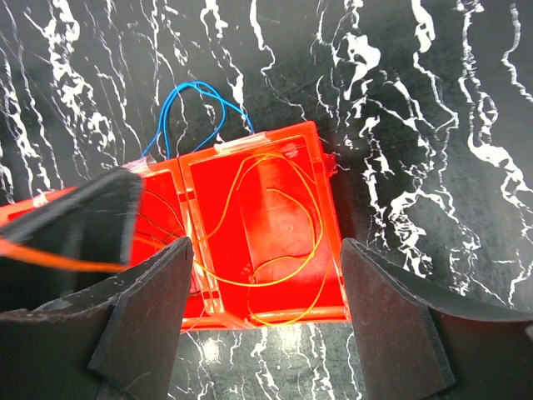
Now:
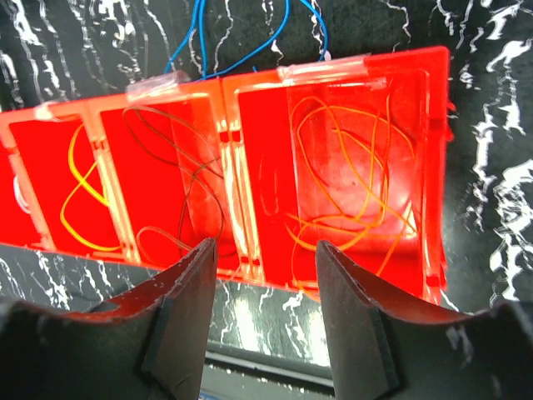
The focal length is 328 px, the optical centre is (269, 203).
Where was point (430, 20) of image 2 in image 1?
[317, 110]
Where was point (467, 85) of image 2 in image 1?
[350, 147]
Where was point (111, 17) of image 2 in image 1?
[97, 130]
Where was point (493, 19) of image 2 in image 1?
[354, 106]
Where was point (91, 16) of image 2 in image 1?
[81, 131]
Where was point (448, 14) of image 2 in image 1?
[327, 105]
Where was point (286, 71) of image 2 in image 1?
[220, 146]
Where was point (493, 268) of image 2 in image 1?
hidden
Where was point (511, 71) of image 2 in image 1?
[374, 135]
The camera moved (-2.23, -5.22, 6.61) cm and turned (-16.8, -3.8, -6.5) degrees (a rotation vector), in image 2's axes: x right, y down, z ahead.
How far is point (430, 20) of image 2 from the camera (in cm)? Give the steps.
In image 1: (317, 110)
Lens distortion: small
With the camera's turn undone = (317, 110) rotated by (16.8, 3.8, 6.5) degrees = (366, 0)
Parallax in x = 366 - 430 = -64 px
Pixels from centre = 366 - 269 = 97 px
Depth = (focal length · move right - pixels from centre · move ahead) / parallax = (328 · (-2.23) - 97 · 6.61) / (-64) = (-731.44 - 641.17) / (-64) = -1372.61 / (-64) = 21.4 cm
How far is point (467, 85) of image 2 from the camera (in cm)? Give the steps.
In image 1: (350, 147)
Lens distortion: small
With the camera's turn undone = (350, 147) rotated by (16.8, 3.8, 6.5) degrees = (395, 50)
Parallax in x = 395 - 467 = -72 px
Pixels from centre = 395 - 269 = 126 px
Depth = (focal length · move right - pixels from centre · move ahead) / parallax = (328 · (-2.23) - 126 · 6.61) / (-72) = (-731.44 - 832.86) / (-72) = -1564.3 / (-72) = 21.7 cm
